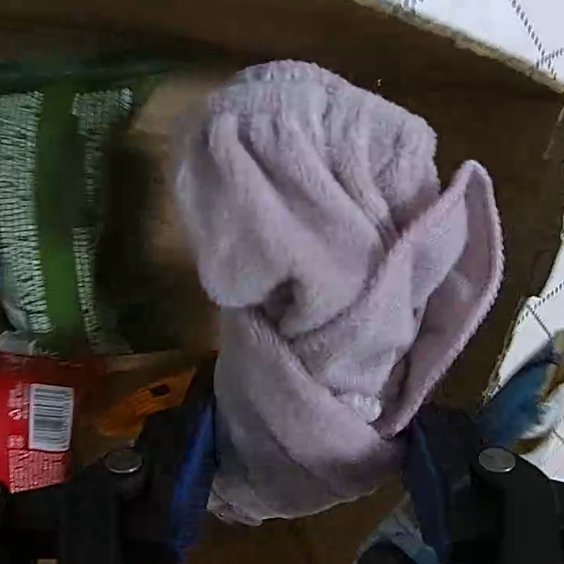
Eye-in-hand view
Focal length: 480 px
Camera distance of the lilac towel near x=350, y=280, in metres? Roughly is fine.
It's 0.08 metres away.
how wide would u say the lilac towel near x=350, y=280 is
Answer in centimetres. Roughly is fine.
My estimate is 6 centimetres.
